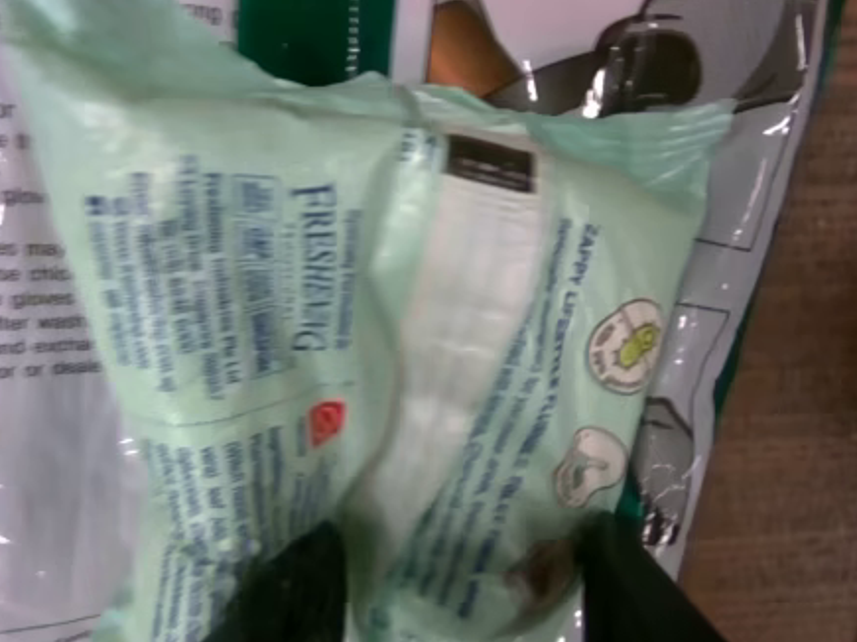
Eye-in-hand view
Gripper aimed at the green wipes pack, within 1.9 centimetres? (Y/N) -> N
